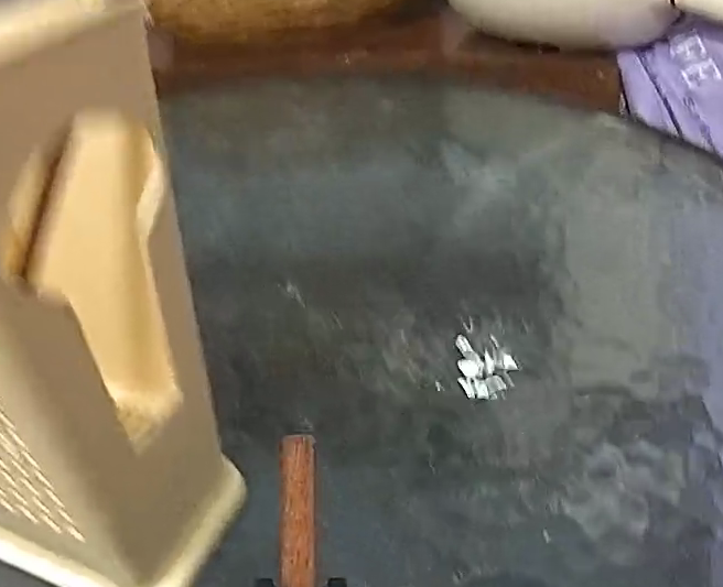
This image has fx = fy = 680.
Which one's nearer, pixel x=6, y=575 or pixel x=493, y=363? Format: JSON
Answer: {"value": "pixel x=6, y=575"}
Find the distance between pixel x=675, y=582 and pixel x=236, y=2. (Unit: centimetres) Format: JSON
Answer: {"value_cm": 70.3}
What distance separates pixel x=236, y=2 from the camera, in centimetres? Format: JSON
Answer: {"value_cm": 69.9}
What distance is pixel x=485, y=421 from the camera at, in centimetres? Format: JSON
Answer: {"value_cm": 23.5}
